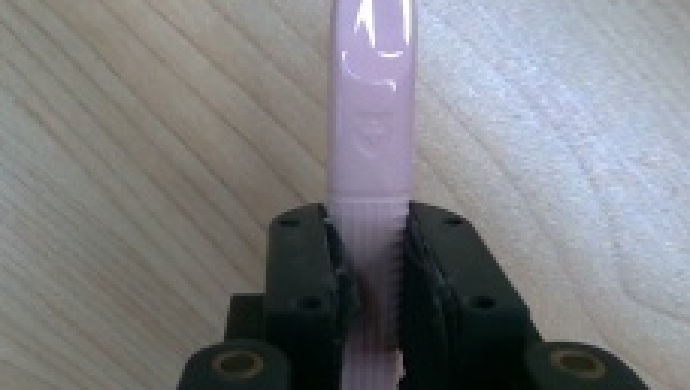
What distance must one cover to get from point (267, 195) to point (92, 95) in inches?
1.77

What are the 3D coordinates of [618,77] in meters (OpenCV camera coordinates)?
(0.057, -0.025, 0.143)

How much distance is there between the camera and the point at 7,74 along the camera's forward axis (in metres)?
0.144

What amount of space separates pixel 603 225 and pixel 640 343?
28 millimetres

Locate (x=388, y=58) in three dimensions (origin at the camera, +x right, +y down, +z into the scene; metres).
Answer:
(0.006, -0.019, 0.091)

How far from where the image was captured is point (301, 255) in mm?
87

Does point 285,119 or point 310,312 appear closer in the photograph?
point 310,312

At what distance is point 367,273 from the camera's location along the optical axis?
3.82 inches

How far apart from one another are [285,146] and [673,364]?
9.8 centimetres

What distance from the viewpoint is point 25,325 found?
0.149 metres

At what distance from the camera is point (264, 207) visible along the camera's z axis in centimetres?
14.6

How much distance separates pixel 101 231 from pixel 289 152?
4.7 centimetres

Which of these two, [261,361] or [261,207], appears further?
[261,207]

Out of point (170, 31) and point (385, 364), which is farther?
point (170, 31)

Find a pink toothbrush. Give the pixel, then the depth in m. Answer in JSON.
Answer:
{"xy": [370, 40], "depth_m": 0.091}

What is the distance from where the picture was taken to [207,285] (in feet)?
0.485

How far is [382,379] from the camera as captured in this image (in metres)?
0.101

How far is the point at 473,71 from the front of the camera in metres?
0.143
